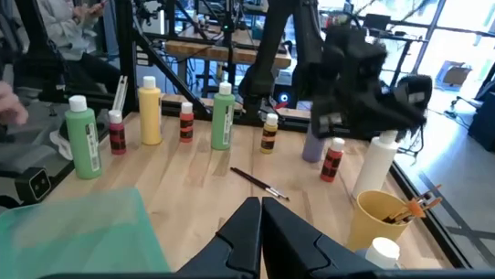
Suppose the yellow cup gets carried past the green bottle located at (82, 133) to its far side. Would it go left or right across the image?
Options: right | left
left
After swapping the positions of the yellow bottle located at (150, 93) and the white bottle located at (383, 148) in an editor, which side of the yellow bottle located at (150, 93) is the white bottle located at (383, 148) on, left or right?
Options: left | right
left
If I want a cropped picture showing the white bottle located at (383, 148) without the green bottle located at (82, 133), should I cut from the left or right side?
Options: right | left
left
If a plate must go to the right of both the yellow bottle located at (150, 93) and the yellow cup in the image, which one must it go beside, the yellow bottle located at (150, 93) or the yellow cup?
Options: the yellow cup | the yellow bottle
the yellow cup
